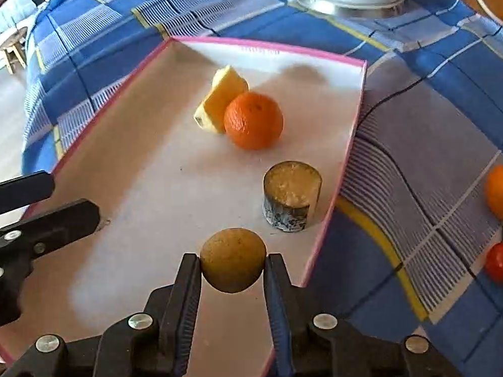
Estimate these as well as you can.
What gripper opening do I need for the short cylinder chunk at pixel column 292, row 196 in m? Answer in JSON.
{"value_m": 0.030}
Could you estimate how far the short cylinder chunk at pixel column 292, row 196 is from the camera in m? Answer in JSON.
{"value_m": 0.163}
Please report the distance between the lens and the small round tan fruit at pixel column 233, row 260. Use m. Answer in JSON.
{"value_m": 0.112}
